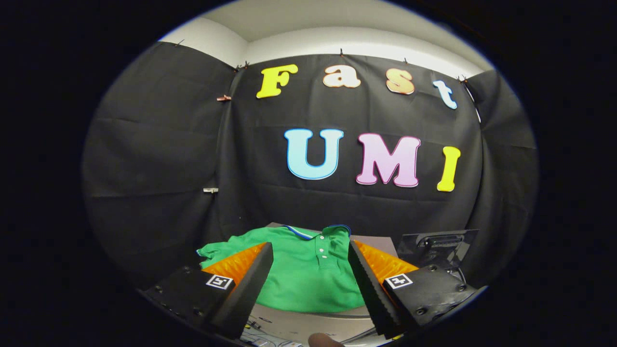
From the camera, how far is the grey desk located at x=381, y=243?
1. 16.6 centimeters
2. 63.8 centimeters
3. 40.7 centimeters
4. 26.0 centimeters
3
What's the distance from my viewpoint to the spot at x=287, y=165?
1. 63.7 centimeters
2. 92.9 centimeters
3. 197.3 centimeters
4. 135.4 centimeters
2
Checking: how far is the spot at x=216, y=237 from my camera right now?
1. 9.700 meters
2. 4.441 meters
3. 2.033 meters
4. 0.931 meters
4
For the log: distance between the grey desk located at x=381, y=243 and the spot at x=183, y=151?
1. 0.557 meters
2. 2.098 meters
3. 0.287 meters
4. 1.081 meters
4
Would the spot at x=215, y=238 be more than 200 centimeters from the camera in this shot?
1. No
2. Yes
1
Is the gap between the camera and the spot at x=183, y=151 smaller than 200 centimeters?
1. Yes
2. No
1
